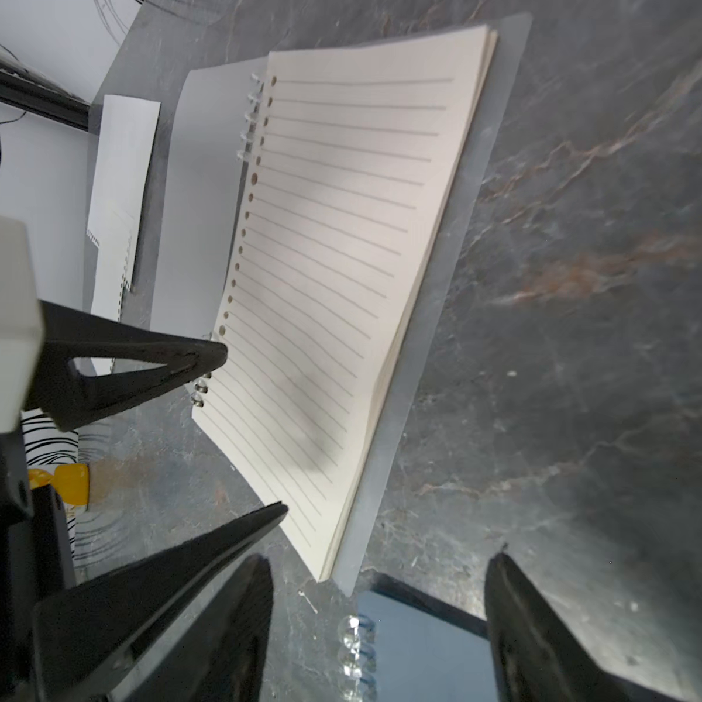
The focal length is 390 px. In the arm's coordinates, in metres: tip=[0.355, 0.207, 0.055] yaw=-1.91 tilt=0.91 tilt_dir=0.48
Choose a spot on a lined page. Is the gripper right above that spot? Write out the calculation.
Lined page: at (364, 113)
Where the gripper would land: (476, 528)
Offset right in the image ≈ -0.045 m
Offset up in the image ≈ 0.152 m
Image right, in the arm's axes = (cos(yaw), sin(yaw)) = (cos(-1.91), sin(-1.91)) = (-0.333, -0.943)
Image up, in the arm's axes = (-sin(yaw), cos(yaw)) = (0.943, -0.333)
Move = offset right × image right + offset up × image up = -0.045 × (-0.333, -0.943) + 0.152 × (0.943, -0.333) = (0.158, -0.008) m
Goal = tip + move = (0.355, 0.207) + (0.158, -0.008) = (0.513, 0.199) m
Length of the move = √(0.158² + (-0.008)²) = 0.158 m
Lined up (within 0.02 m)? 0.158 ≥ 0.02, so no
